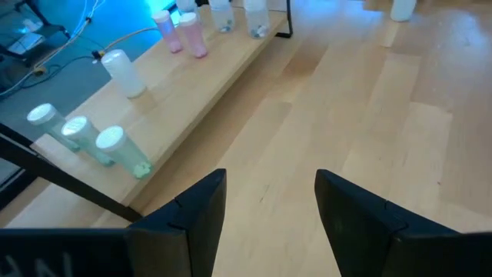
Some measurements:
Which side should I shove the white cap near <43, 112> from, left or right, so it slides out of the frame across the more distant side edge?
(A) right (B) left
(B)
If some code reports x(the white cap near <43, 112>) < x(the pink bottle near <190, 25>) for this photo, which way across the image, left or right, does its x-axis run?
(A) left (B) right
(B)
